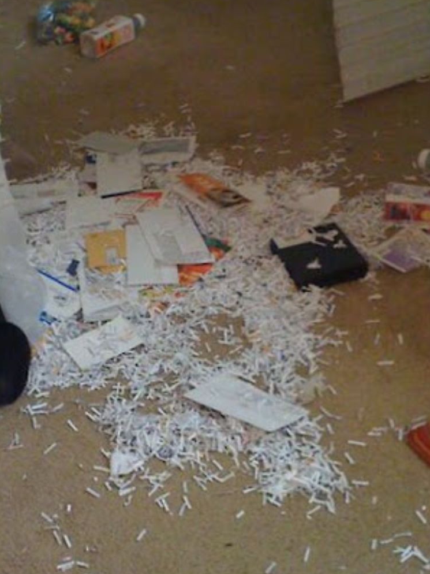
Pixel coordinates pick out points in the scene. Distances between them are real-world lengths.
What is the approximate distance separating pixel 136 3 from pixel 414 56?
1.10m

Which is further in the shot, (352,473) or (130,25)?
(130,25)

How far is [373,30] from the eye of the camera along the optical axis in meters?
2.40

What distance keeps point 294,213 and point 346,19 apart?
0.60 metres

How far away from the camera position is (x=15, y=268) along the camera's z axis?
6.05 feet

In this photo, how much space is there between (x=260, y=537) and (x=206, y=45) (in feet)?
6.09

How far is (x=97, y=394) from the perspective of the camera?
166 cm

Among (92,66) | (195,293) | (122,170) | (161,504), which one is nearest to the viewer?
(161,504)

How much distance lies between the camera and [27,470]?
5.00ft

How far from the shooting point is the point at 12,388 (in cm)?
162

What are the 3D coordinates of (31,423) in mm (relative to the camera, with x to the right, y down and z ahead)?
(-327, 243, 1614)

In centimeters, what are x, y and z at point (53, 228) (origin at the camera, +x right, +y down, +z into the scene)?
(-37, -13, 210)

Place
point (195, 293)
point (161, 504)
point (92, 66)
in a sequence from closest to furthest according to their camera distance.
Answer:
point (161, 504) → point (195, 293) → point (92, 66)

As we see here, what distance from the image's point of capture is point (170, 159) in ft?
7.57

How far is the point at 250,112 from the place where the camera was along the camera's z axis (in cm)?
249

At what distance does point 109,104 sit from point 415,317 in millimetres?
1216

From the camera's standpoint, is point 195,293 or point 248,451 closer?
point 248,451

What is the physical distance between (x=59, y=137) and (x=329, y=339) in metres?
1.08

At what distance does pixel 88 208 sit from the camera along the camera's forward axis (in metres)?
2.15

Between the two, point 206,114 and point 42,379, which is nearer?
point 42,379

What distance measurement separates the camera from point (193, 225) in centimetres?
204

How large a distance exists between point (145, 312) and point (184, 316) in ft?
0.26

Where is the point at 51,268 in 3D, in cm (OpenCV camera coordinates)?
(-35, -4, 197)
